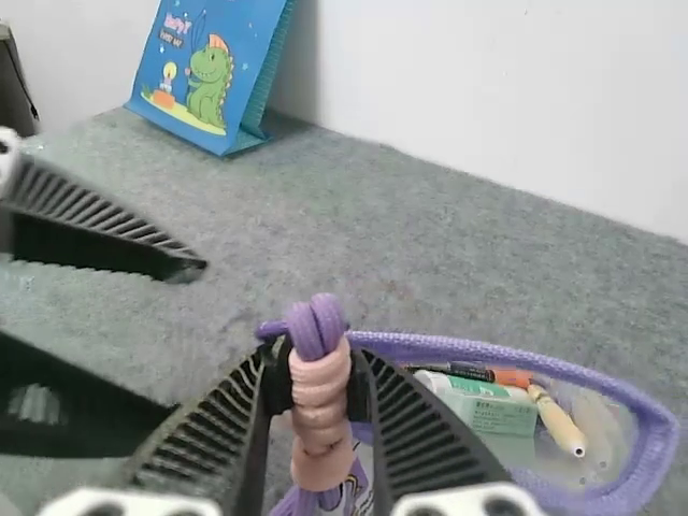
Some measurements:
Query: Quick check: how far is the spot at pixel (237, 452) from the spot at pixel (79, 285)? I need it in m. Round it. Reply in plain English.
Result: Just about 0.38 metres.
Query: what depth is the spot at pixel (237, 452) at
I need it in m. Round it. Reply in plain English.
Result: It's about 0.08 metres away.
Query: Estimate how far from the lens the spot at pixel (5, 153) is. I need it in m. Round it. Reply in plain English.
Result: Around 0.14 metres.
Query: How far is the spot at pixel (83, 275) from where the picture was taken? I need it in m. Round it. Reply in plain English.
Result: The camera is 0.41 metres from the spot at pixel (83, 275).
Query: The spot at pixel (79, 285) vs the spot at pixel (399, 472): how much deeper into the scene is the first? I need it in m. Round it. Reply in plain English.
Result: Around 0.32 metres, I think.
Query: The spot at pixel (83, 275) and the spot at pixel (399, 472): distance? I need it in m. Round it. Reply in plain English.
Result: Around 0.41 metres.
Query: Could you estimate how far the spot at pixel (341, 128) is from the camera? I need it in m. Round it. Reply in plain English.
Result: Depth: 0.63 metres.
